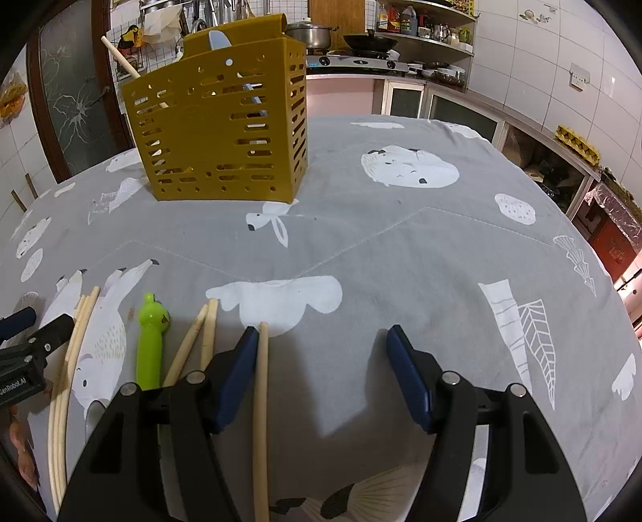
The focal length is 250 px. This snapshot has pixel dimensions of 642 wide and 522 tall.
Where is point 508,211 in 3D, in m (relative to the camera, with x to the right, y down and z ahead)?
(0.190, -0.051, 0.195)

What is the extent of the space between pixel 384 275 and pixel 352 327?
0.130 ft

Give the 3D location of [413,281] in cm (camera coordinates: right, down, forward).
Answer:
(5.6, 1.2, 14.3)

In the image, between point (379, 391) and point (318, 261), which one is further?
point (318, 261)

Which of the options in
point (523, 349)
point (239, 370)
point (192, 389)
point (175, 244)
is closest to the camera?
point (192, 389)

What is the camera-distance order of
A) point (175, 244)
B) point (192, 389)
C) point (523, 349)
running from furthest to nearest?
point (175, 244), point (523, 349), point (192, 389)

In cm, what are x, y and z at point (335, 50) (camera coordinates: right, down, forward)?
(8.0, -119.5, 102.8)

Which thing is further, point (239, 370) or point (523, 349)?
point (523, 349)

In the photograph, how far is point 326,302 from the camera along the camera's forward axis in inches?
5.31

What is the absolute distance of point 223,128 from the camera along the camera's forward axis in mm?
154

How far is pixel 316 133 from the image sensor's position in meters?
0.292

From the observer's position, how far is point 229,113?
0.145m

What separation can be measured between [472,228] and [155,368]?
0.236m

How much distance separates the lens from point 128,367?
10.0 centimetres

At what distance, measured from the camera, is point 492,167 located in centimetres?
26.0

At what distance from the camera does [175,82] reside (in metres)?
0.123

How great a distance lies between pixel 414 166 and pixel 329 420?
0.245m

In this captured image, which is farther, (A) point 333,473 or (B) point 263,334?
(B) point 263,334

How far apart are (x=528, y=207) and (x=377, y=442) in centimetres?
28.2

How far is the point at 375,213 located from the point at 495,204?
138 mm

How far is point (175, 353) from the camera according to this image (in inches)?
4.38

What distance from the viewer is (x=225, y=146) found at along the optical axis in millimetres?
165

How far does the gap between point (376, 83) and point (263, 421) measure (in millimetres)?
1432
